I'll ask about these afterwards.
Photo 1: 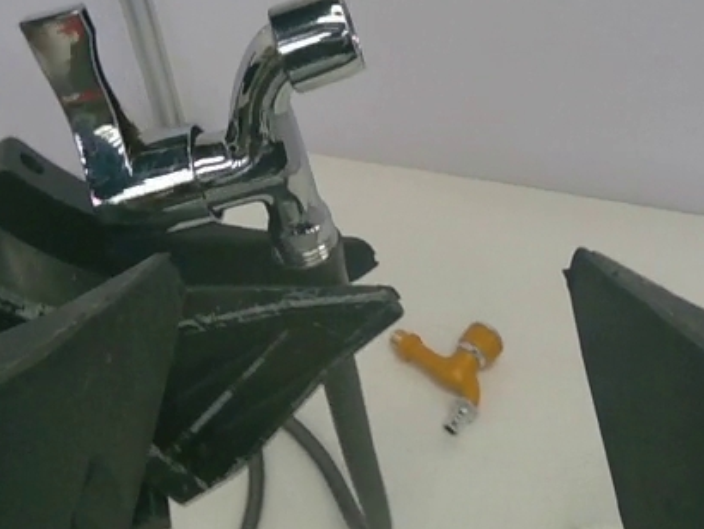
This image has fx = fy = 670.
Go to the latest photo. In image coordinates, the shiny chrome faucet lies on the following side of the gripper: left.
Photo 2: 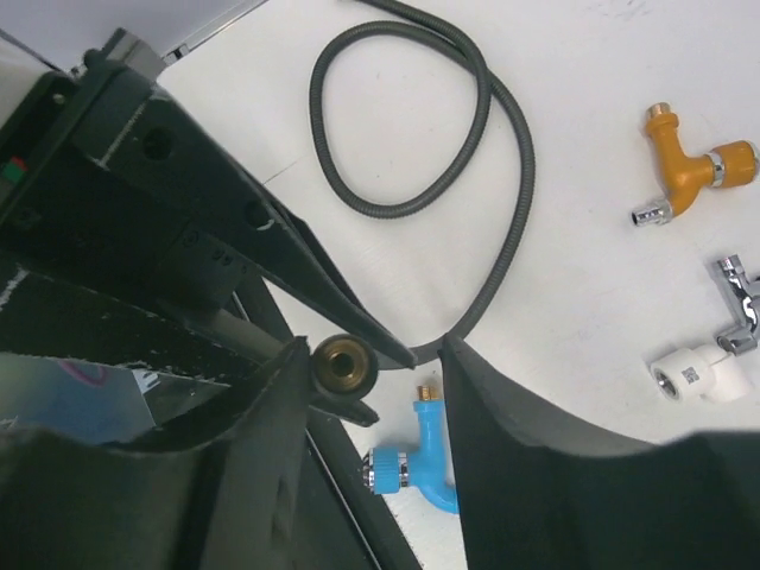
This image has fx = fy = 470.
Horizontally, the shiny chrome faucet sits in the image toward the right.
